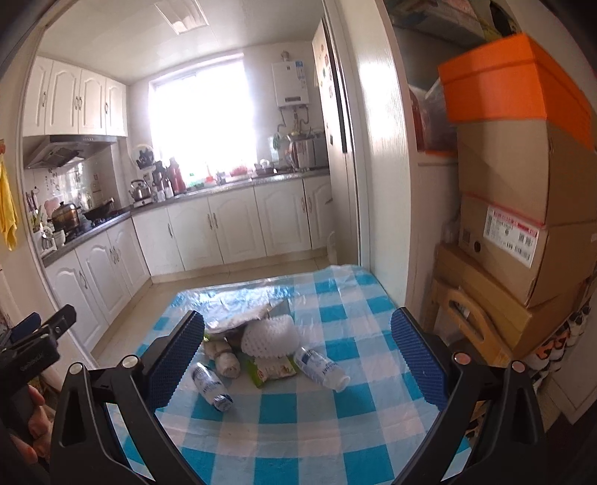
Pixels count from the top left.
**Question:** Checking: how far is the spot at (199, 172) from my camera right now? I need it in cm. No need to be exact. Return JSON.
**Answer:** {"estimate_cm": 223}

**Question:** How far is the spot at (109, 238) from me, looking through this camera? I need it in cm. No need to be exact. Return JSON.
**Answer:** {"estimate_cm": 140}

**Question:** Give me the range from the camera to the spot at (311, 132). I need it in cm. No need to be exact. Return JSON.
**Answer:** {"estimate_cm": 194}

**Question:** What depth would a depth sensor at the camera report for the spot at (353, 203)? I need it in cm. No need to be exact. Return JSON.
**Answer:** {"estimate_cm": 112}

**Question:** Depth estimate for the spot at (397, 363), please. I need it in cm. No need to be exact. Return JSON.
**Answer:** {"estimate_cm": 32}

**Question:** How much distance separates the camera from the spot at (308, 426)? I need it in cm. No need to be exact. Return JSON.
**Answer:** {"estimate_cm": 24}

**Question:** How far away does the spot at (416, 409) sit from the point where this was shot? I need it in cm. No need to be exact. Return JSON.
**Answer:** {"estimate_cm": 23}

